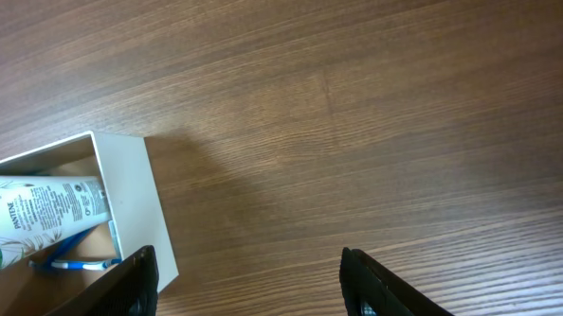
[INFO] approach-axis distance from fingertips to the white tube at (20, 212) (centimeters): 12.4
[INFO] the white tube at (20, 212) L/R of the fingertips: left
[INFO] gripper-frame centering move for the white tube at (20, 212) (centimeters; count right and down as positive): (-18.6, 7.4)
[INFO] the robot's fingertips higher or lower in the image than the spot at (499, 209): lower
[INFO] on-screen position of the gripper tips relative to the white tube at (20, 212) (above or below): below
